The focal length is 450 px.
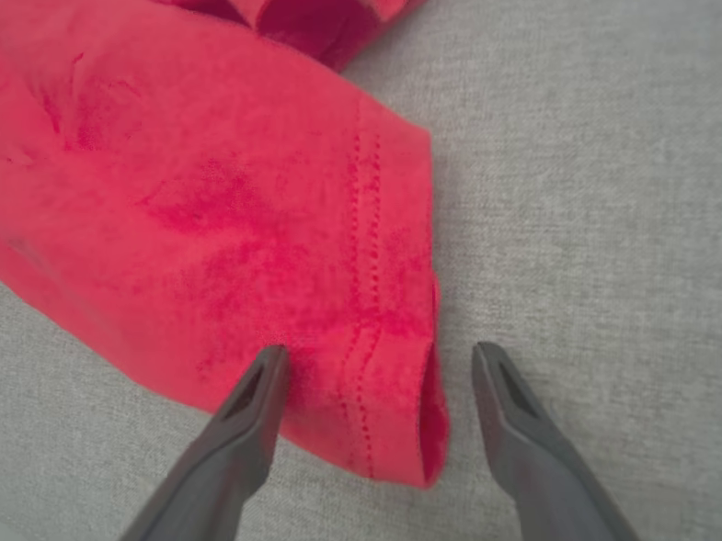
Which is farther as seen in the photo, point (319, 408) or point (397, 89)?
point (397, 89)

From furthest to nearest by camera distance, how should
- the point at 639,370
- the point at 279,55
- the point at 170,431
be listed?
the point at 170,431 → the point at 279,55 → the point at 639,370

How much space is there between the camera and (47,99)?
152 millimetres

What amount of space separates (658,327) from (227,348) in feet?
0.339

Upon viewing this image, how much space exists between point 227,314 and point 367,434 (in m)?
0.048

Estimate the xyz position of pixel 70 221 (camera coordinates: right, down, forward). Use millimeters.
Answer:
(-88, -15, 139)

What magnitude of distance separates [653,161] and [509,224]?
0.111 feet

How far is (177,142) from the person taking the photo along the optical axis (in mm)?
130

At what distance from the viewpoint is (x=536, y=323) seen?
4.22 inches

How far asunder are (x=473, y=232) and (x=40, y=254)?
12.9 cm

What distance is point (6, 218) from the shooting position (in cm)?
14.5

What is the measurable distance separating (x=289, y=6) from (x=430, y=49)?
4.1cm

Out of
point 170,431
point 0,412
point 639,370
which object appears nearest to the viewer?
point 639,370

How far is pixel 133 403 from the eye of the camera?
173 mm

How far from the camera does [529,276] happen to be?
10.9 cm

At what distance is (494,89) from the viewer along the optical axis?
0.119 meters

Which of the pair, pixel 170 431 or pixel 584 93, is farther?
pixel 170 431

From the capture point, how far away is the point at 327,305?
11.7 centimetres

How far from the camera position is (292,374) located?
11.3cm

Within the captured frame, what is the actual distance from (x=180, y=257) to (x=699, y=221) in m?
0.126

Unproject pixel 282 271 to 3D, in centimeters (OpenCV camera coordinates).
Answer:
(-2.0, 0.0, 12.0)

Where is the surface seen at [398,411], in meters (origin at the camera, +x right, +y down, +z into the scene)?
(0.008, 0.031, 0.099)

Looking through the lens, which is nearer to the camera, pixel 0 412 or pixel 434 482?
pixel 434 482
